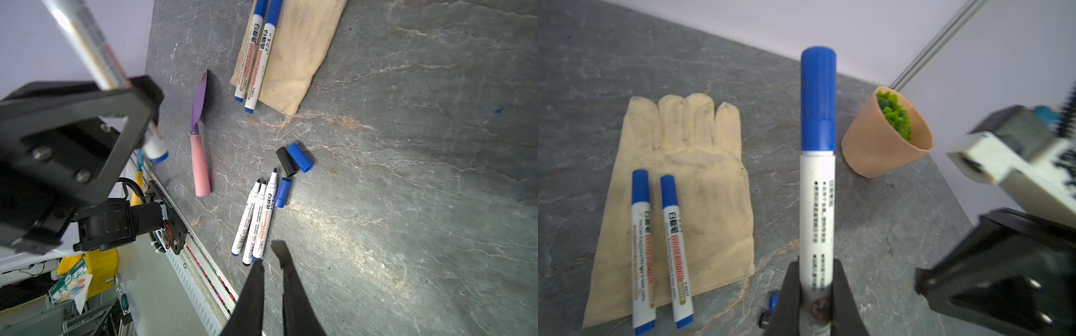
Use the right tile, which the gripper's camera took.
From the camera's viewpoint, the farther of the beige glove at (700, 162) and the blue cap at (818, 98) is the beige glove.
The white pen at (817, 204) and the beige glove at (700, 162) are 9 inches apart.
